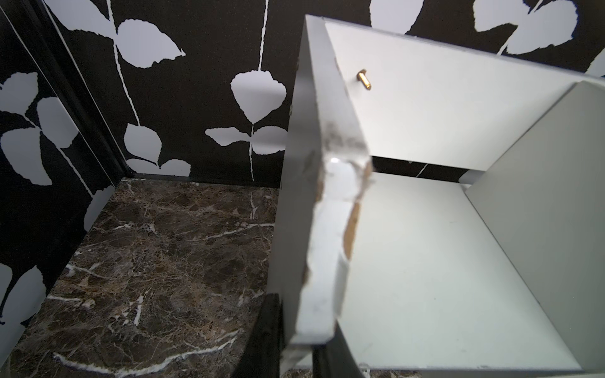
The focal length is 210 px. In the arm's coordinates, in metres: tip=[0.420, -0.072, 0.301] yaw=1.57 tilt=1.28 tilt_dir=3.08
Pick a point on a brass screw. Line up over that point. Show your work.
Brass screw: at (362, 77)
Spot straight below the gripper: (297, 303)
Error right in the picture ≈ 0.033 m
Error up in the picture ≈ 0.109 m
Picture right, in the arm's axes = (cos(yaw), sin(yaw)) = (cos(1.57), sin(1.57)) = (0.001, 1.000)
Picture up, in the arm's axes = (-sin(yaw), cos(yaw)) = (-1.000, 0.001)
Move = error right × picture right + error up × picture up = 0.033 × (0.001, 1.000) + 0.109 × (-1.000, 0.001) = (-0.109, 0.033) m
New position = tip + move = (0.420, -0.072) + (-0.109, 0.033) = (0.311, -0.039) m
Distance to move = √((-0.109)² + 0.033²) = 0.114 m
Lined up to begin with (within 0.02 m)? 0.114 ≥ 0.02, so no
